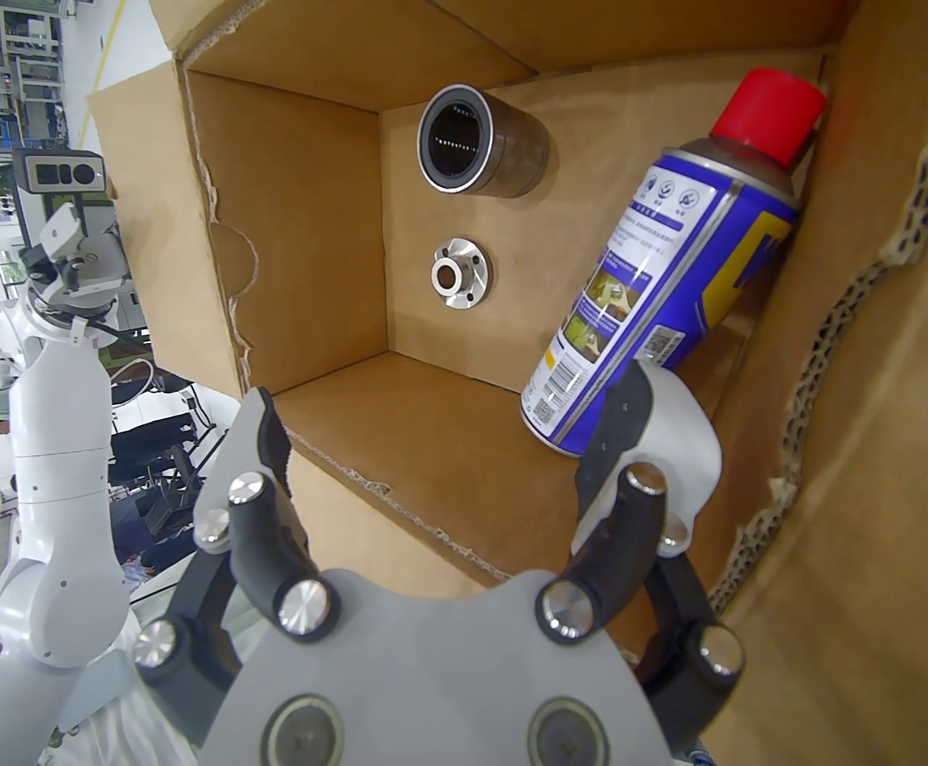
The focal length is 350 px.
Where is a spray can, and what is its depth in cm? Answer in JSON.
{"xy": [713, 208], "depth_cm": 12.6}
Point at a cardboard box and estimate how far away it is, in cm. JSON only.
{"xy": [281, 222], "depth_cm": 23.8}
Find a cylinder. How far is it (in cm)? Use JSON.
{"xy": [501, 163], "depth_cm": 18.3}
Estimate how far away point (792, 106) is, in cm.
11.0
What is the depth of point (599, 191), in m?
0.201
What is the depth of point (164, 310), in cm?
26.1
